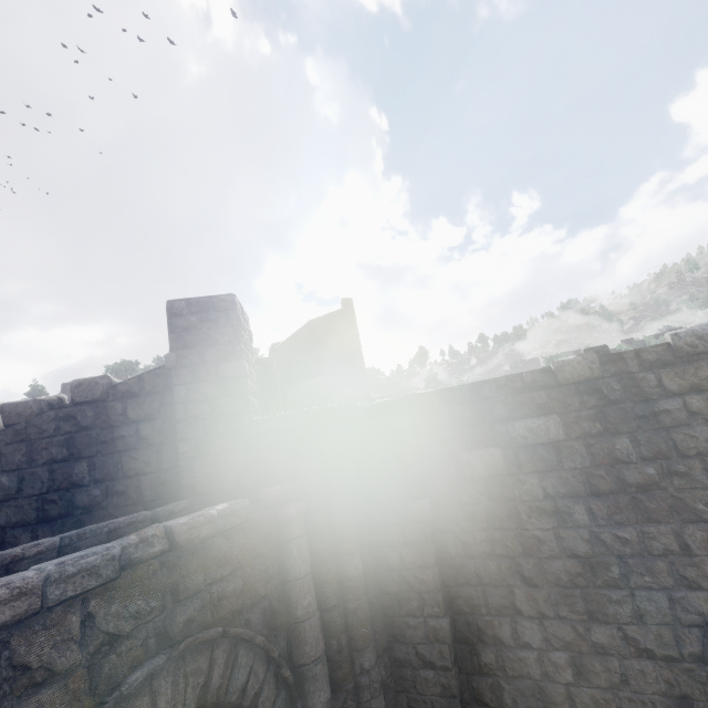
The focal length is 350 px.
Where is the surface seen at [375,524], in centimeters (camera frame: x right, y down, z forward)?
(38, 305, 631)

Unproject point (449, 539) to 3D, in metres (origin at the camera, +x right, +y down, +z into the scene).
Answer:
(1.63, 3.15, 6.01)

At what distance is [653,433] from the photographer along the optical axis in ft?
16.4

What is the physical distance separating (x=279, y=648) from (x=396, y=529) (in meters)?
2.45

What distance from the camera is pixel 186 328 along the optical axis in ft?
22.0

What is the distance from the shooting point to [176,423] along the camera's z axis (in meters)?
6.33

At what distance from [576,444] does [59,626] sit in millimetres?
6251

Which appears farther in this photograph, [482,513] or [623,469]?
[482,513]

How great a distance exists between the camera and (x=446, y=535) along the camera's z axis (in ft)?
19.8

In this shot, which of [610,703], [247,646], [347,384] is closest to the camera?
[247,646]

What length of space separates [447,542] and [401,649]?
6.10 feet

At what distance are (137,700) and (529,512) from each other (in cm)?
527

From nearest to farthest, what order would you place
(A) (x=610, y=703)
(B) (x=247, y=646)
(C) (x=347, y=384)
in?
(B) (x=247, y=646), (A) (x=610, y=703), (C) (x=347, y=384)

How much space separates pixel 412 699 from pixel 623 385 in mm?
5912

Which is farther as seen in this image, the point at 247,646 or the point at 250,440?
the point at 250,440

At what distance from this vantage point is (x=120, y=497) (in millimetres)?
6238

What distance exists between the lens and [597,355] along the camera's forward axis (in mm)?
5797

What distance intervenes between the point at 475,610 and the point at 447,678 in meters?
1.05

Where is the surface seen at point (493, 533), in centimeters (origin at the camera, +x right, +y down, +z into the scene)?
(226, 290, 572)

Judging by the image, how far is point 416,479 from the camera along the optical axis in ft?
20.0

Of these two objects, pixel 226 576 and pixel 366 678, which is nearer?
pixel 226 576

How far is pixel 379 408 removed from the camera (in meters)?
6.92

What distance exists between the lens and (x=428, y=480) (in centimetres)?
631
